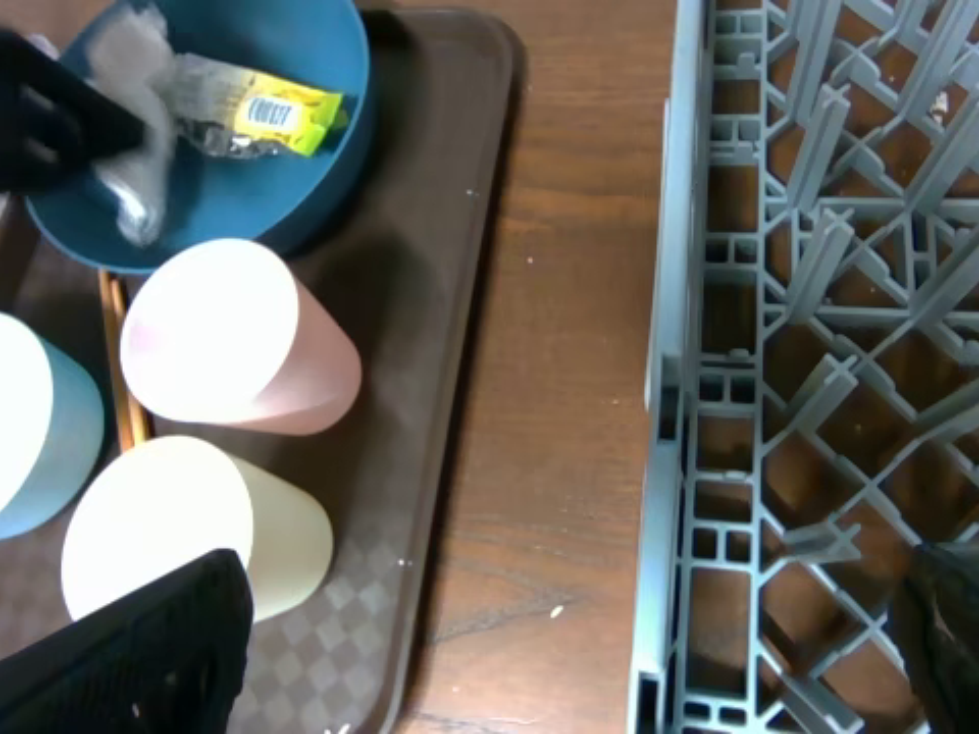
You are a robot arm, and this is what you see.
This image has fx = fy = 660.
Horizontal centring check: should the grey rack at (937,298) move left or right, with the camera held still?
Answer: left
I'm trying to figure out which is farther from the gripper's fingertips, the bowl at (7,396) or the brown serving tray at (392,264). Which is it?
Answer: bowl
